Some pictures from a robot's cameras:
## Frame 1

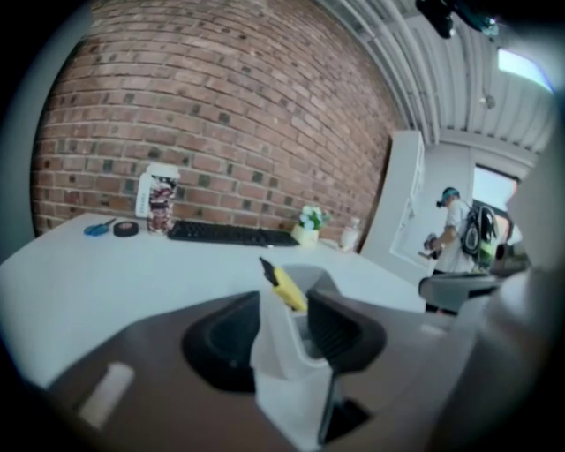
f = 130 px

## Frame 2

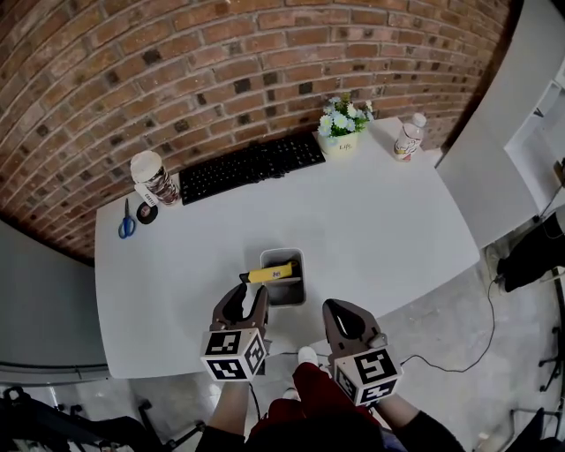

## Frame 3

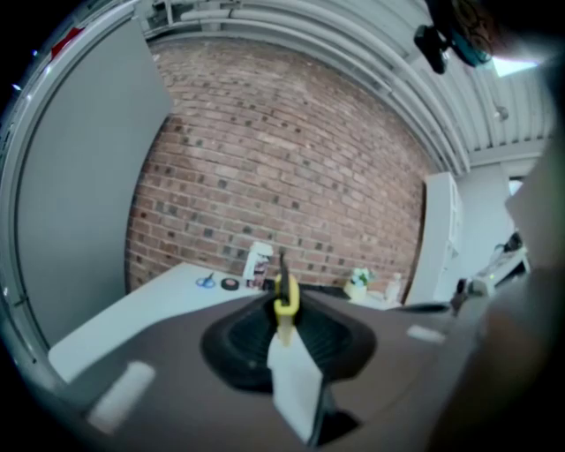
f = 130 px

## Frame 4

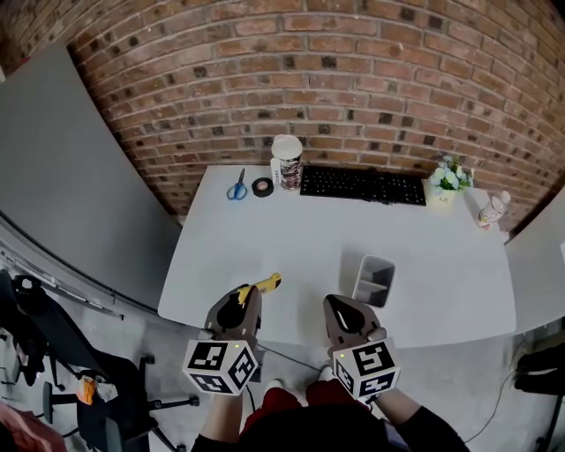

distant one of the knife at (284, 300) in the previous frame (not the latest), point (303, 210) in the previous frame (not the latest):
Point (303, 210) in the previous frame (not the latest)
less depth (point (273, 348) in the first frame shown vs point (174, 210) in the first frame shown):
Point (273, 348) in the first frame shown
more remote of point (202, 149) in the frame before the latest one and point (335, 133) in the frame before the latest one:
Point (335, 133) in the frame before the latest one
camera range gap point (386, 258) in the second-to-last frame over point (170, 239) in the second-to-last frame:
32.3 cm
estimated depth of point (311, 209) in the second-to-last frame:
66.2 cm
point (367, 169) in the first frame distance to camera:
89.4 cm
